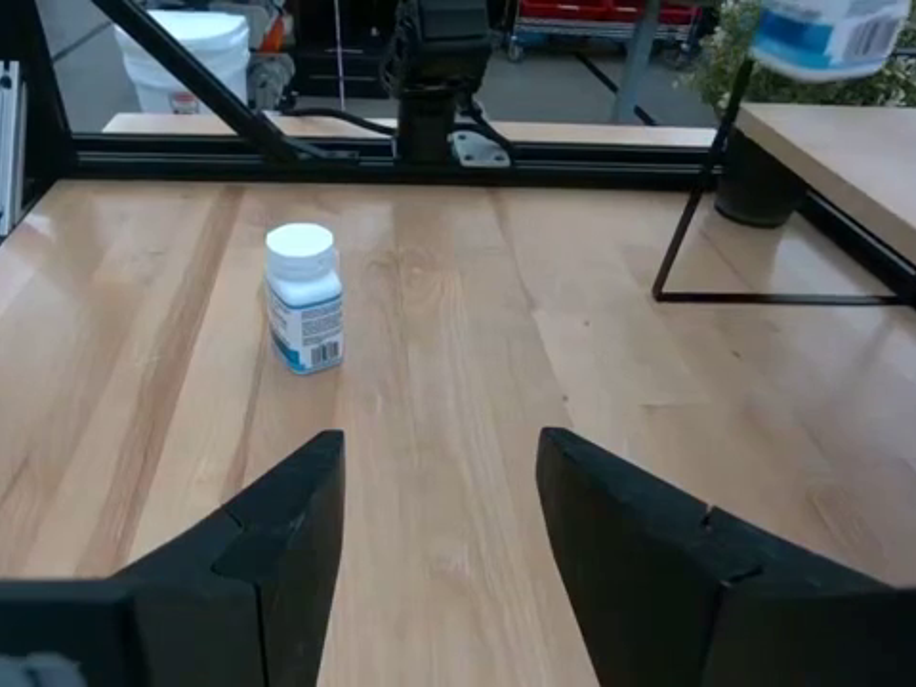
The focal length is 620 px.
Q: Looking down the gripper's axis, how far ahead of the tips is the vial at x=304, y=279?
A: Along where the gripper points, the separation between its tips and the vial at x=304, y=279 is 25.7 cm.
Q: Side of the vial at x=304, y=279 with respect to the end effector: left or right?
A: The lateral correction needed for the vial at x=304, y=279 is to the left.
